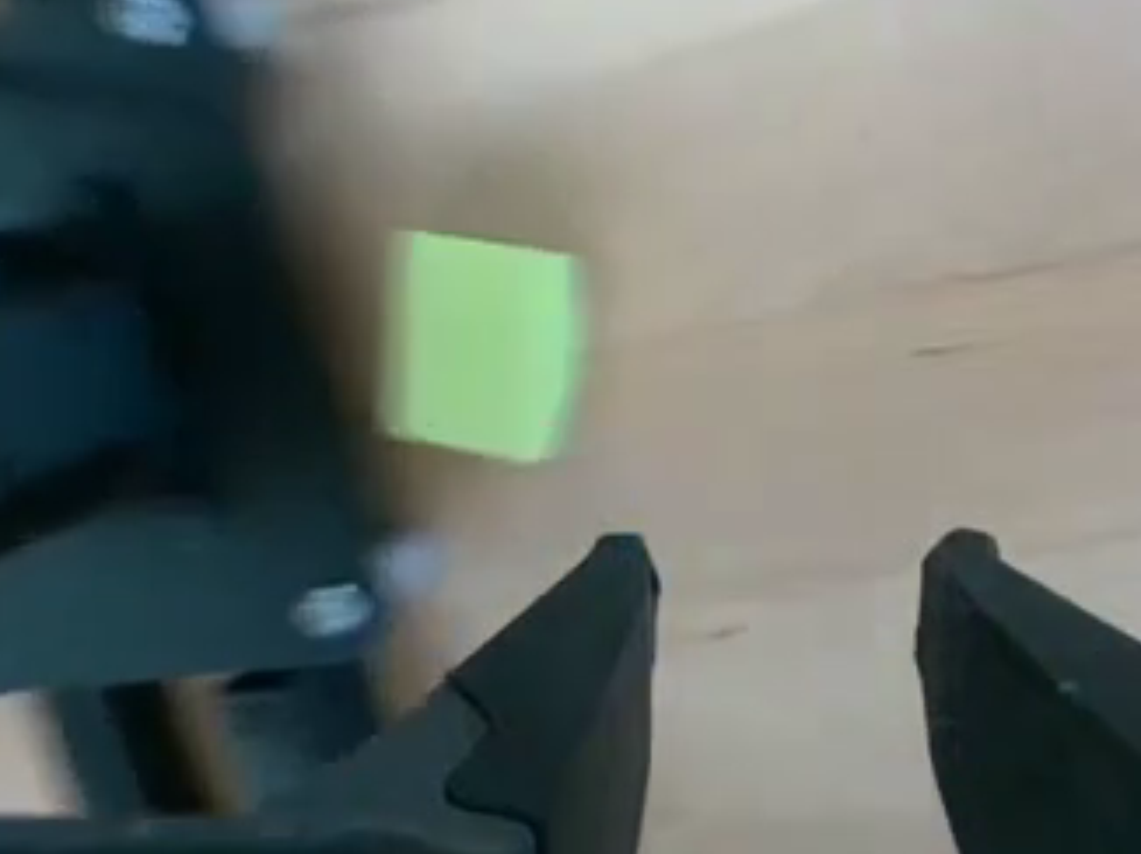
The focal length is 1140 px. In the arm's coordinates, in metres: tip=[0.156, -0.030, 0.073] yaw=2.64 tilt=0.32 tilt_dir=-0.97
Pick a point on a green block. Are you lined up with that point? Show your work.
Green block: pixel (484, 341)
Spot straight below the gripper: (861, 418)
Error right in the picture ≈ -0.062 m
Error up in the picture ≈ 0.012 m
Picture right, in the arm's axes = (cos(yaw), sin(yaw)) = (cos(2.64), sin(2.64)) = (-0.877, 0.481)
Picture up, in the arm's axes = (-sin(yaw), cos(yaw)) = (-0.481, -0.877)
Move = error right × picture right + error up × picture up = -0.062 × (-0.877, 0.481) + 0.012 × (-0.481, -0.877) = (0.049, -0.040) m
Goal = tip + move = (0.156, -0.030) + (0.049, -0.040) = (0.205, -0.070) m
Length of the move = √(0.049² + (-0.040)²) = 0.063 m
Lined up (within 0.02 m)? 0.063 ≥ 0.02, so no
